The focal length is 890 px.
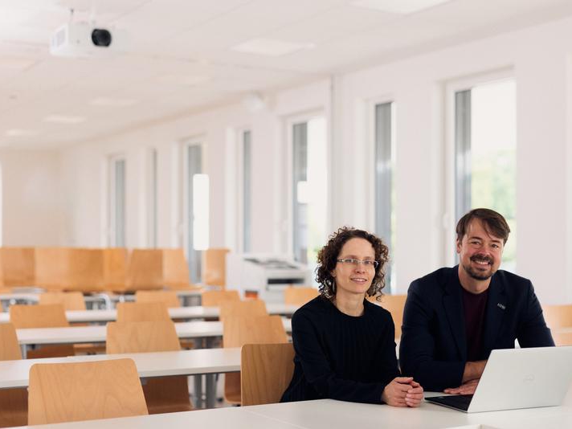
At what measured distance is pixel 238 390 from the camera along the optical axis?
507cm

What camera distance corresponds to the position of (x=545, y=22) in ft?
24.7

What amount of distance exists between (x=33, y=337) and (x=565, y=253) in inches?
173

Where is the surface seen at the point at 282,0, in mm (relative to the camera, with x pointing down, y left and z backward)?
(-1688, 29, -6996)

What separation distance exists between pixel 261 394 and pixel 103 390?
28.2 inches

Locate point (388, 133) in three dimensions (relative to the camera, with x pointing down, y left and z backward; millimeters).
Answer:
(-878, -1114, -9658)

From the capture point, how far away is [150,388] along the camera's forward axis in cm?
472

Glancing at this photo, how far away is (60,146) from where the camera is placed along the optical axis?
18041 mm

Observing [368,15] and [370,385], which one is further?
[368,15]

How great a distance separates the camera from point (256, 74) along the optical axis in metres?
10.2

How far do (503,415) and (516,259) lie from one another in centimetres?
532

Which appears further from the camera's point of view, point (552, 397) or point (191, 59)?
point (191, 59)

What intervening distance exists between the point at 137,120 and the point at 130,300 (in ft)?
14.9

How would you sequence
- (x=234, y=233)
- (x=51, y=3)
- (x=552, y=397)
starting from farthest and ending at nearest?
(x=234, y=233)
(x=51, y=3)
(x=552, y=397)

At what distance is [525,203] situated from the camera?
25.4 ft

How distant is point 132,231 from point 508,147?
333 inches

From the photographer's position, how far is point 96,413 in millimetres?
2993

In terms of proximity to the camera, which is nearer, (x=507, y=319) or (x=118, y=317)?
(x=507, y=319)

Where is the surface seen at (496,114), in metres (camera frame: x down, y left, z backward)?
(-0.94, -1.97, -8.34)

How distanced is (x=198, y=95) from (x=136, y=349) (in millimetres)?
7483

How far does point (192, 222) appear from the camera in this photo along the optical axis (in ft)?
44.8

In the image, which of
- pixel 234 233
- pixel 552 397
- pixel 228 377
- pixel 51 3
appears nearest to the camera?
pixel 552 397

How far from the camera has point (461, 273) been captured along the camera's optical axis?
10.9 ft
